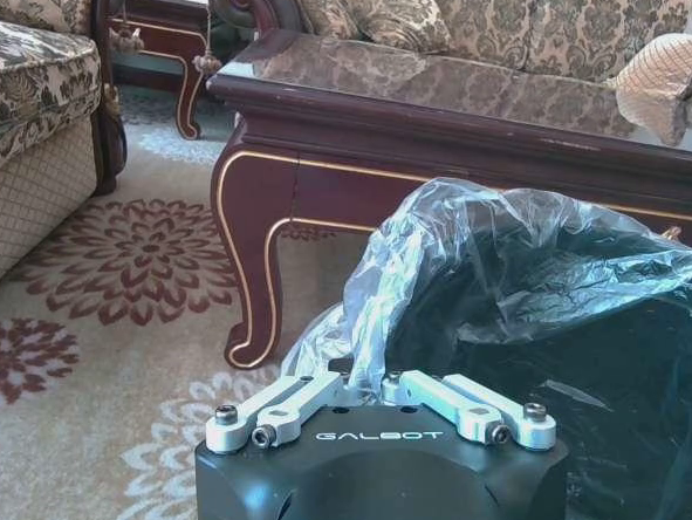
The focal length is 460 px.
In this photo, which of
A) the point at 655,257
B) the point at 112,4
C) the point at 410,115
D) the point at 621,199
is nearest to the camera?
the point at 655,257

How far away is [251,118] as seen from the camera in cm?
61.2

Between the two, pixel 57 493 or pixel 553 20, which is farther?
pixel 553 20

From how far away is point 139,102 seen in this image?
7.311 ft

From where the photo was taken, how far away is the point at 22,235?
0.92 m

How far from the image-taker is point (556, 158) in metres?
0.65

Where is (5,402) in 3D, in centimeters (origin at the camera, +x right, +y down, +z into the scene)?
(-52.5, 21.9, 69.7)

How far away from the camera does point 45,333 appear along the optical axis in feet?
2.73

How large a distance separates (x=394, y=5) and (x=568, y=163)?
1565mm

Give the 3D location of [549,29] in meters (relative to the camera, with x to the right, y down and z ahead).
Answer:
(0.970, -1.098, 2.196)

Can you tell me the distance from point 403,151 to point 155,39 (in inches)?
56.74

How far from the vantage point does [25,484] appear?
1.963ft

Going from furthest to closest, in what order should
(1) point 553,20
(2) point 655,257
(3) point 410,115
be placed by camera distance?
(1) point 553,20
(3) point 410,115
(2) point 655,257

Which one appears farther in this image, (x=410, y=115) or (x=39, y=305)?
(x=39, y=305)

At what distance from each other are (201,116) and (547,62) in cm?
168.9

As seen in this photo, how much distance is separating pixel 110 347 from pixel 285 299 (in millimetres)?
372

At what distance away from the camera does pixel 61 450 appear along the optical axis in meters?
0.65

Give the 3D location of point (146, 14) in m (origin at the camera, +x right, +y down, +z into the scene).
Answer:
(-0.710, -0.875, 1.621)

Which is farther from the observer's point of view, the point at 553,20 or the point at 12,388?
the point at 553,20

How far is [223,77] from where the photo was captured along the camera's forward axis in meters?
0.56

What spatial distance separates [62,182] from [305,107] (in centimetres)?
76.3

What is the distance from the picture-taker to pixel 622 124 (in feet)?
2.52

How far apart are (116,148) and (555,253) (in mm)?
1334
